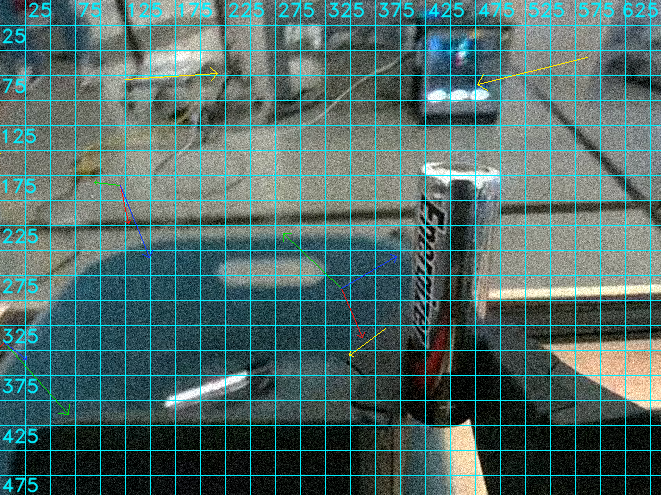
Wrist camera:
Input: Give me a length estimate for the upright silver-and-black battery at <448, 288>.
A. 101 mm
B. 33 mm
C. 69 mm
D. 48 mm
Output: D.
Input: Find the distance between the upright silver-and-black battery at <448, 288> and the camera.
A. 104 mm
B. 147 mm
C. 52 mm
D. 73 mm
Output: D.
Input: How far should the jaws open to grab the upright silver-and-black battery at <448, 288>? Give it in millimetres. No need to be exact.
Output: 13 mm
